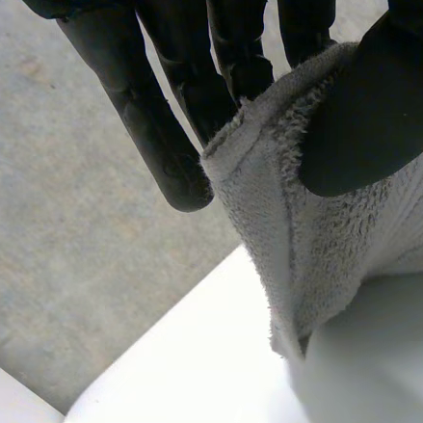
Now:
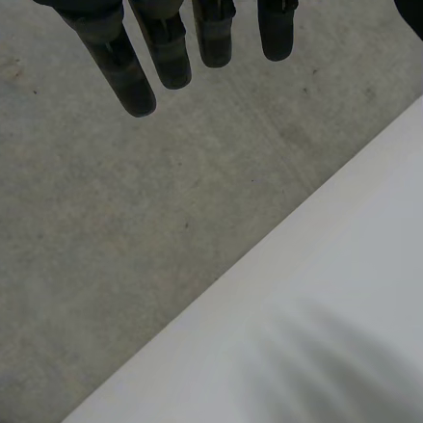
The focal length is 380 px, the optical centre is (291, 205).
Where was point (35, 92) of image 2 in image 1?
[52, 87]
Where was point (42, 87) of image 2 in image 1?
[59, 82]
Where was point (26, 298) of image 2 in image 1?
[51, 276]
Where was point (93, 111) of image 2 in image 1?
[106, 103]
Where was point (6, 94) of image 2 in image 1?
[26, 90]
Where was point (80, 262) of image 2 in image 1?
[98, 243]
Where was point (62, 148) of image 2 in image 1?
[78, 139]
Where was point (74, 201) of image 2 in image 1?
[91, 187]
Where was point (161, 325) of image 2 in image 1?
[173, 301]
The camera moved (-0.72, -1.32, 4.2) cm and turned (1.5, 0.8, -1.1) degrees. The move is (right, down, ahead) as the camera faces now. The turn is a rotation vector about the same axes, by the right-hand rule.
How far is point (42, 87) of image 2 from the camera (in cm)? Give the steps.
In image 1: (59, 82)
Lens distortion: small
With the camera's turn undone = (59, 82) rotated by (-1.5, -0.8, 1.1) degrees = (56, 87)
Disparity in x = 56 − 42 = 14 px
Pixels from centre = 56 − 291 = -235 px
Depth = (focal length × move right − pixels from centre × move ahead) / disparity = (380 × (-0.72) − (-235) × 4.2) / 14 = (-273.6 − (-987)) / 14 = 713.4 / 14 = 51.0 cm
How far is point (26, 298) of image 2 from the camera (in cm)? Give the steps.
In image 1: (51, 276)
Lens distortion: small
With the camera's turn undone = (51, 276) rotated by (-1.5, -0.8, 1.1) degrees = (41, 282)
Disparity in y = 282 − 298 = -16 px
Pixels from centre = 282 − 205 = 77 px
Depth = (focal length × move down − pixels from centre × move ahead) / disparity = (380 × (-1.32) − 77 × 4.2) / (-16) = (-501.6 − 323.4) / (-16) = -825 / (-16) = 51.6 cm
